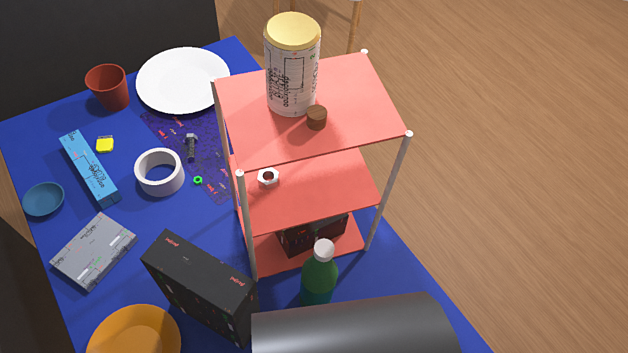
What's the z-distance of the point at 247,43 from the camera? Reply in plain English. The point at 247,43 is at a depth of 2464 mm.
How far are the point at 275,113 and the bolt at pixel 190,145 from each other? Reply in plain English. Measured point to point, the point at 275,113 and the bolt at pixel 190,145 are 455 mm apart.
Which is farther out, the can at pixel 291,62 or the bolt at pixel 190,145? Reply in plain English. Depth comparison of the can at pixel 291,62 and the bolt at pixel 190,145: the farther is the bolt.
Distance of the box at pixel 203,286 from the lens? Reply in plain English. From the lens, the box at pixel 203,286 is about 632 mm away.
